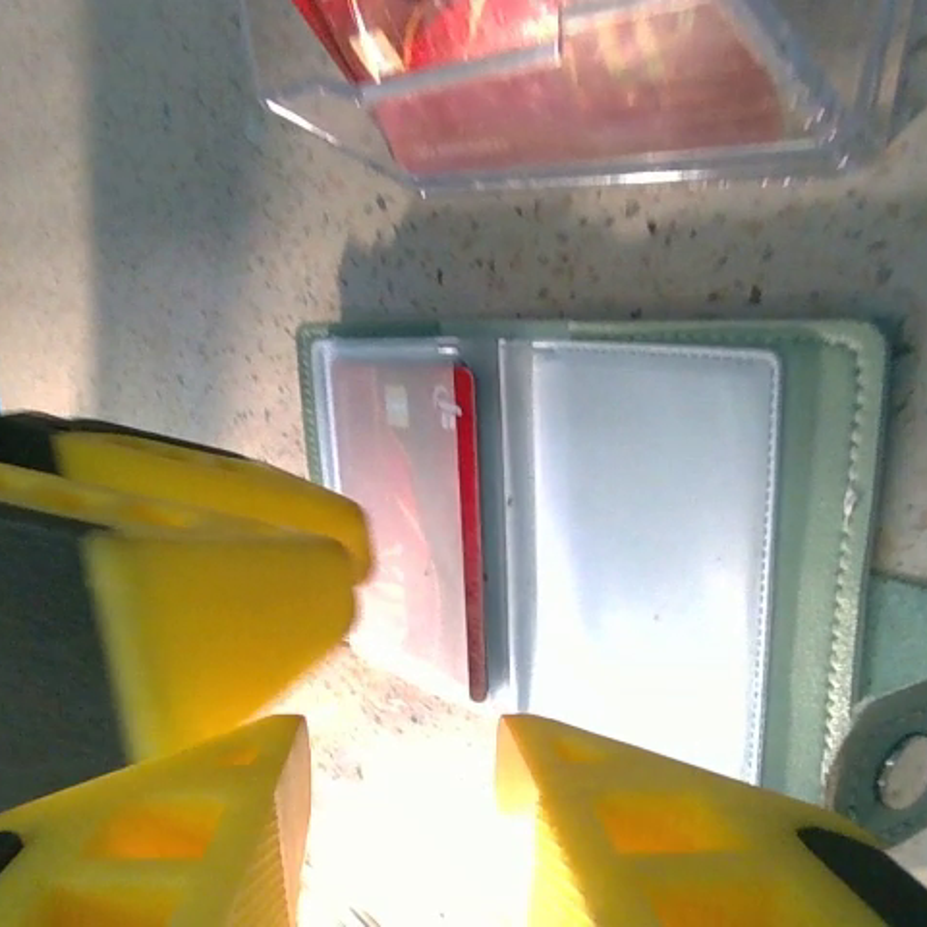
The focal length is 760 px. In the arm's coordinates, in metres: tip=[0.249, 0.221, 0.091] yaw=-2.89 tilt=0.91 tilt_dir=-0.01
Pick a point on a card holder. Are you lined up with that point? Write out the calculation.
Card holder: at (640, 561)
Spot straight below the gripper: (717, 593)
Error right in the picture ≈ -0.017 m
Error up in the picture ≈ 0.001 m
Picture right, in the arm's axes = (cos(yaw), sin(yaw)) = (cos(-2.89), sin(-2.89)) = (-0.969, -0.249)
Picture up, in the arm's axes = (-sin(yaw), cos(yaw)) = (0.249, -0.969)
Move = error right × picture right + error up × picture up = -0.017 × (-0.969, -0.249) + 0.001 × (0.249, -0.969) = (0.017, 0.003) m
New position = tip + move = (0.249, 0.221) + (0.017, 0.003) = (0.266, 0.224) m
Length of the move = √(0.017² + 0.003²) = 0.017 m
Lined up (within 0.02 m)? 0.017 < 0.02, so yes
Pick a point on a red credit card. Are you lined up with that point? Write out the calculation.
Red credit card: at (418, 510)
Spot straight below the gripper: (717, 593)
Error right in the picture ≈ -0.078 m
Error up in the picture ≈ -0.002 m
Picture right, in the arm's axes = (cos(yaw), sin(yaw)) = (cos(-2.89), sin(-2.89)) = (-0.969, -0.249)
Picture up, in the arm's axes = (-sin(yaw), cos(yaw)) = (0.249, -0.969)
Move = error right × picture right + error up × picture up = -0.078 × (-0.969, -0.249) + (-0.002) × (0.249, -0.969) = (0.075, 0.021) m
New position = tip + move = (0.249, 0.221) + (0.075, 0.021) = (0.324, 0.242) m
Length of the move = √(0.075² + 0.021²) = 0.078 m
Lined up (within 0.02 m)? 0.078 ≥ 0.02, so no
